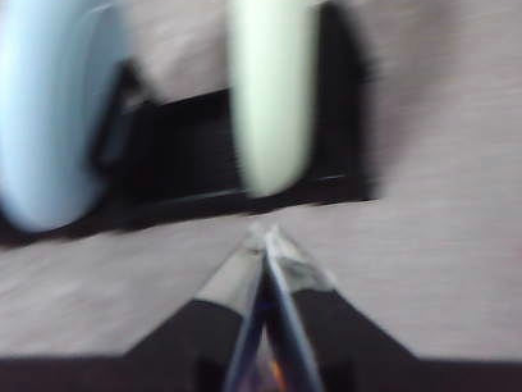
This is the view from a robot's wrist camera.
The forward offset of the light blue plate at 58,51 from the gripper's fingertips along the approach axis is 0.210 metres.
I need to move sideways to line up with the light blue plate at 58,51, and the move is 0.118 metres to the left.
